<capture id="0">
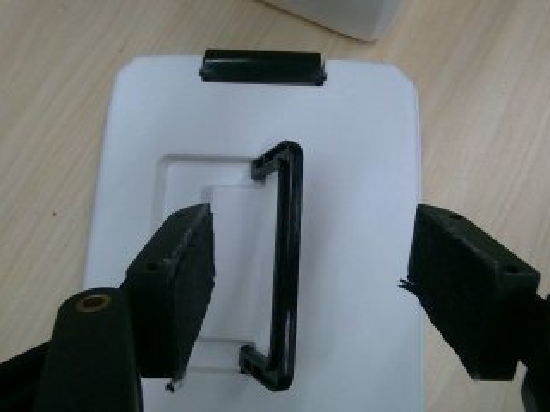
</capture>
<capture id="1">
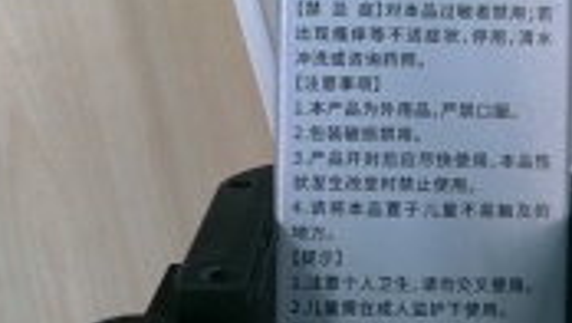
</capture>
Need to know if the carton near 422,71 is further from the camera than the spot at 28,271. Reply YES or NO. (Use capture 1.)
NO.
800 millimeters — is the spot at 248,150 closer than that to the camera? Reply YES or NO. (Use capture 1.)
YES.
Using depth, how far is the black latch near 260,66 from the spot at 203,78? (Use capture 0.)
32 millimeters.
